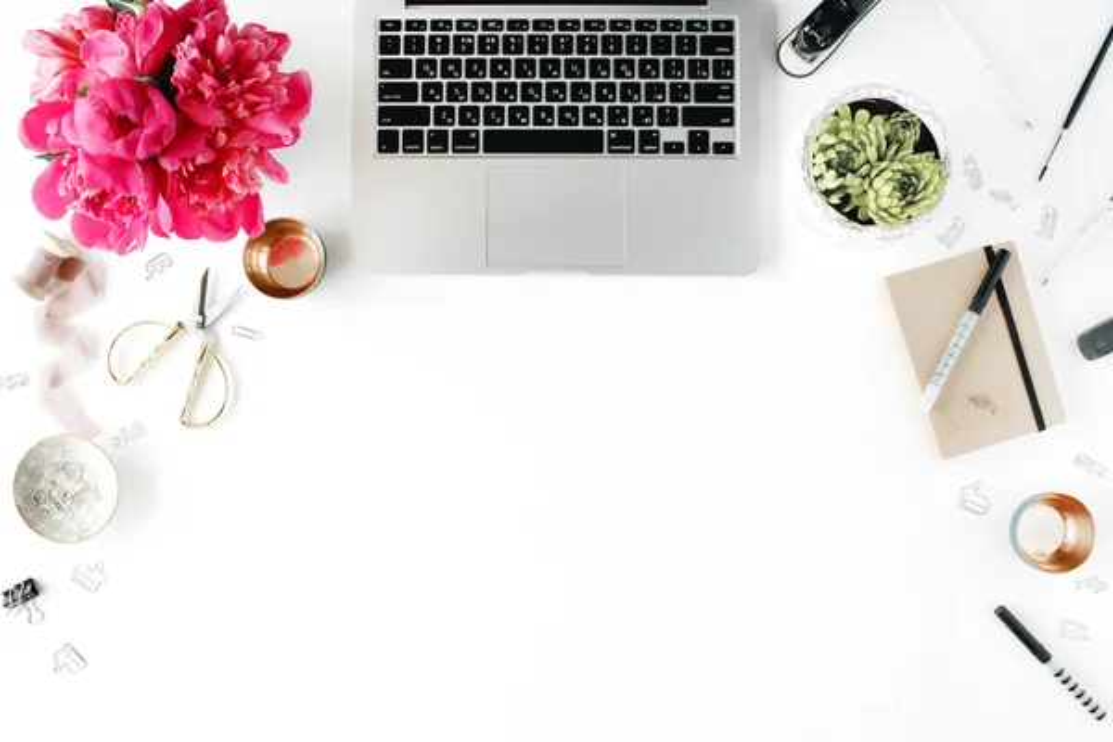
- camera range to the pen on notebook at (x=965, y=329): 0.89 m.
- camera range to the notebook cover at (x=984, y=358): 0.90 m.
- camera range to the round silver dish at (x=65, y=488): 0.90 m.
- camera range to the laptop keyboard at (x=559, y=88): 0.89 m.
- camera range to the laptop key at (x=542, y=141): 0.89 m.
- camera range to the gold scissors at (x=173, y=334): 0.91 m.
